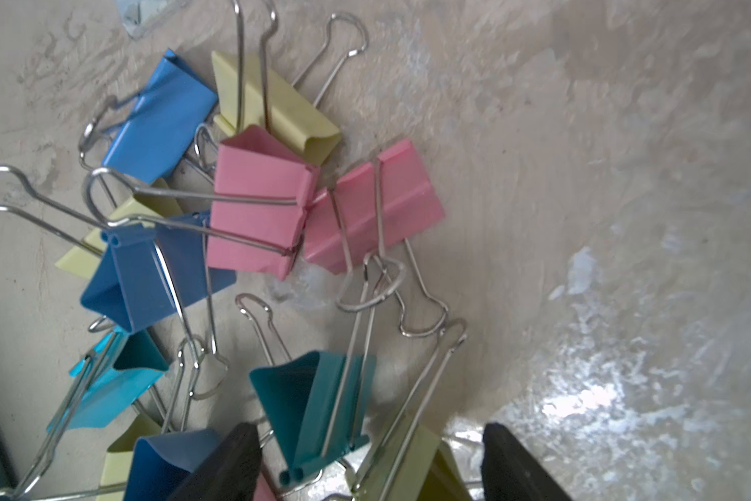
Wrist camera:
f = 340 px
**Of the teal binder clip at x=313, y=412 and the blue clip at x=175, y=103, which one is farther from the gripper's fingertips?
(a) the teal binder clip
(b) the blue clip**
(b)

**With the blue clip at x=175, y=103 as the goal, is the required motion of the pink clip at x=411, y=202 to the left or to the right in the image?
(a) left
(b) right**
(a)

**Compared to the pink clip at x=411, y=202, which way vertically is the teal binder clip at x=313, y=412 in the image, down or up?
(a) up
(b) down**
(b)

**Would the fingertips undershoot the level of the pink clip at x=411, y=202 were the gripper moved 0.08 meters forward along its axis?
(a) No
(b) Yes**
(a)

